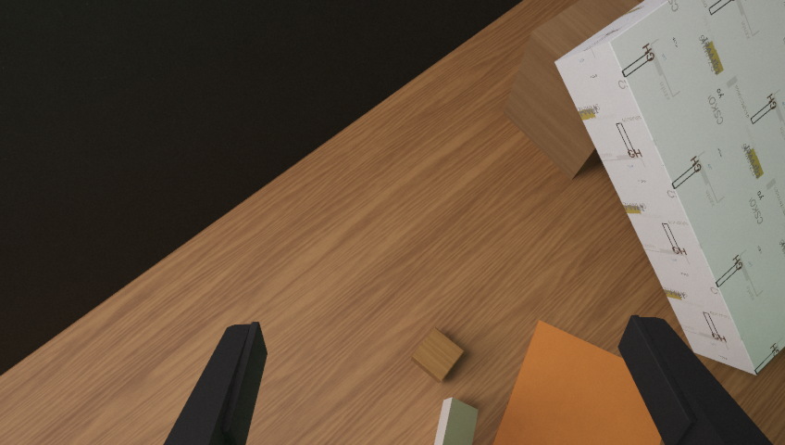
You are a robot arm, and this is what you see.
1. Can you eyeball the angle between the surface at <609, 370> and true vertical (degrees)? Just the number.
90
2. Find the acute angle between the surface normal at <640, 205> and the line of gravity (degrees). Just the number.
90
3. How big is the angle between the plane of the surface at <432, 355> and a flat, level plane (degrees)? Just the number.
0
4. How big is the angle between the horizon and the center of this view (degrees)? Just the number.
68
